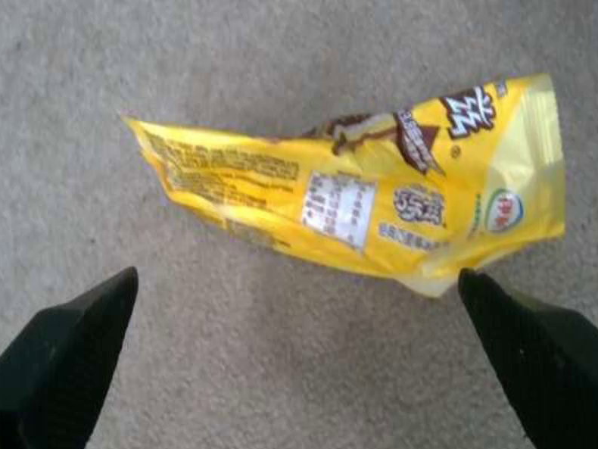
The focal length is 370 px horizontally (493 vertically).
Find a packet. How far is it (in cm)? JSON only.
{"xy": [365, 200], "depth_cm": 17.5}
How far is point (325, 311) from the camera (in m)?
0.183
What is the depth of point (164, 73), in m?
0.251
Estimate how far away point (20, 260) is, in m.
0.244
